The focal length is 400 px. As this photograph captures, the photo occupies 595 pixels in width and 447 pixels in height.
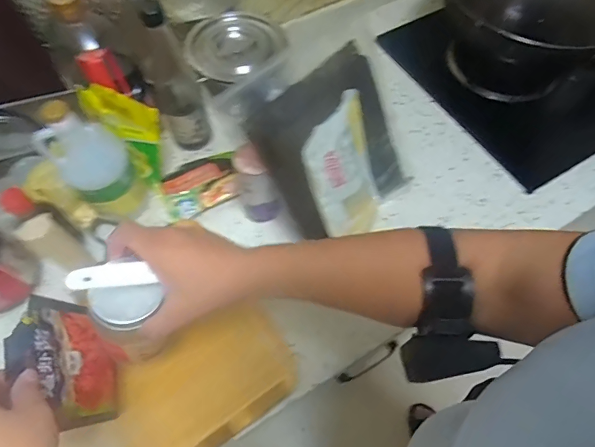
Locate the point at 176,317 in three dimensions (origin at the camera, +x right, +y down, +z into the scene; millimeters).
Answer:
(-98, 77, 328)

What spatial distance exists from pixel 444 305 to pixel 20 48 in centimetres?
65.1

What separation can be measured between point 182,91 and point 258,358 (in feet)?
1.437

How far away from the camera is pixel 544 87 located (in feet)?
2.450

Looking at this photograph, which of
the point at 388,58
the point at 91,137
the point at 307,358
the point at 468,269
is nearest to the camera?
the point at 468,269

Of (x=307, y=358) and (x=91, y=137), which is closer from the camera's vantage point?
(x=91, y=137)

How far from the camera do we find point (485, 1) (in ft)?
2.765

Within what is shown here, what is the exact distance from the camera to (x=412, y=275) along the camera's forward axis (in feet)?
1.006

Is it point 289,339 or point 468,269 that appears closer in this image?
point 468,269

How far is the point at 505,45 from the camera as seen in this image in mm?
634

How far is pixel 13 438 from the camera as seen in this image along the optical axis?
0.257 meters

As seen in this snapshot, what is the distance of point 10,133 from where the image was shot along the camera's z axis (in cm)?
65.2

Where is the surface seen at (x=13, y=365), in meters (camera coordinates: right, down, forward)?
(-0.225, 0.112, 0.320)

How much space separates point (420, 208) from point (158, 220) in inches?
16.85

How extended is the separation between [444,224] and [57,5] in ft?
2.070

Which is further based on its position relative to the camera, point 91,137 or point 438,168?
point 438,168

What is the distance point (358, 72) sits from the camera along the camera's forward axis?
1.738 feet

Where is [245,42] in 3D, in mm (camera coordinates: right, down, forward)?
(-90, -312, 693)

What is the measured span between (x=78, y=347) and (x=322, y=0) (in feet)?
2.525

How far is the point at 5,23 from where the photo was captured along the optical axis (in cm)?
55.0

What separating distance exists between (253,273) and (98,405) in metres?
0.245

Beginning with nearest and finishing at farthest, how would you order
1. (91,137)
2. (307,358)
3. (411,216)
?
(91,137), (307,358), (411,216)

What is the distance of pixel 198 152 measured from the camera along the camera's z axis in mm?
699
